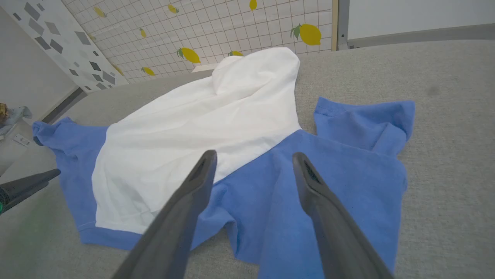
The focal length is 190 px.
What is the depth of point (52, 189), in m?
0.308
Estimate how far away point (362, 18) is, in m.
0.845
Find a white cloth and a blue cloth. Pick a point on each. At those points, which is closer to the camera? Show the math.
White cloth: at (227, 113), depth ≈ 27.3 cm
Blue cloth: at (354, 147), depth ≈ 16.4 cm
Comparison: 16.4 < 27.3
Answer: blue cloth
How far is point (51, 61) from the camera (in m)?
1.555
